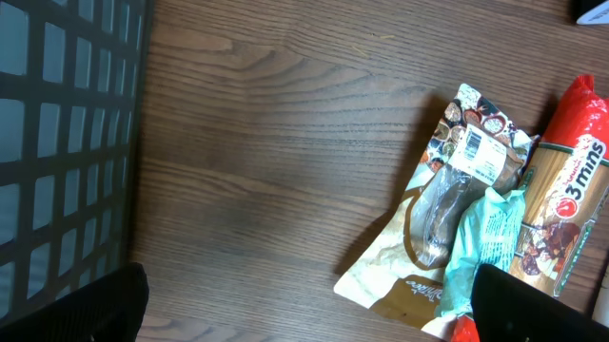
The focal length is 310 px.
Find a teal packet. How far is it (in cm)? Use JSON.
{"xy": [491, 218], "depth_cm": 26.2}
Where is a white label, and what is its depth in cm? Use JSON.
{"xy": [479, 156], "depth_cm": 26.8}
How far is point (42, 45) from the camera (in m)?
0.149
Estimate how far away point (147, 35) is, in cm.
27.4
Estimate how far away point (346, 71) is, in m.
0.293
